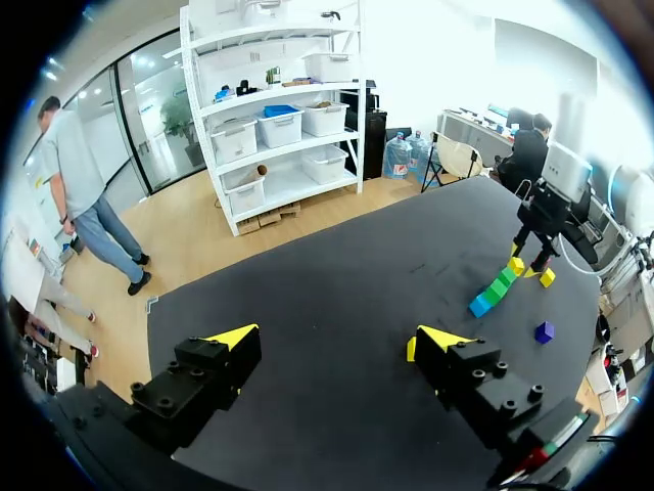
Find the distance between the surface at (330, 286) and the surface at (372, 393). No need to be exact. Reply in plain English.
Around 7 inches.

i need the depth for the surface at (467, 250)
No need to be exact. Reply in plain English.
I'd estimate 16 inches.

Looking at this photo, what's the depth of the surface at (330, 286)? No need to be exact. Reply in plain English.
Maybe 14 inches.

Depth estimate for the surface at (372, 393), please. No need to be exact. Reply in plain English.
I'd say 9 inches.

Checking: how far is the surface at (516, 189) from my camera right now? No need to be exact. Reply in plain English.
The depth is 50 inches.

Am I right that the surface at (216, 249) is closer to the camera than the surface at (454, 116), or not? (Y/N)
Y

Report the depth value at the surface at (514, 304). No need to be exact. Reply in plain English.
Depth: 12 inches.

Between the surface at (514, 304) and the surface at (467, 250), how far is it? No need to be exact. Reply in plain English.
Straight line: 7 inches.

